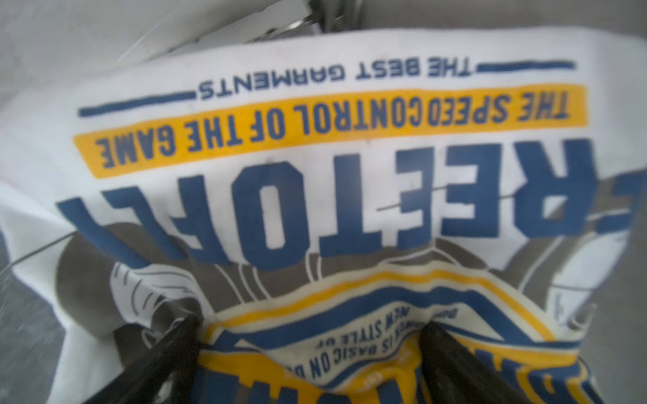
Query: checking depth order, the point at x=123, y=308 or the point at x=506, y=92 nearer the camera?
Result: the point at x=506, y=92
Query: checking depth order, the point at x=515, y=79 or the point at x=514, y=352 nearer the camera?
Result: the point at x=515, y=79
Query: What's the camera's distance to the point at x=304, y=124? (in cm)
Result: approximately 6.6 cm
Query: How far apart are the point at x=450, y=62 and the point at x=304, y=124 in real space, point to point? (in cm)
Result: approximately 4.2 cm
Query: How far back from the lens is the point at x=463, y=97? (in cm)
Result: approximately 6.2 cm
Query: Distance from the point at x=506, y=92 to the point at x=515, y=79? (in cm)
Result: approximately 0.3 cm
Query: Give me the direct distance from the point at x=463, y=97 to the point at x=123, y=308. (in cm)
Result: approximately 14.7 cm
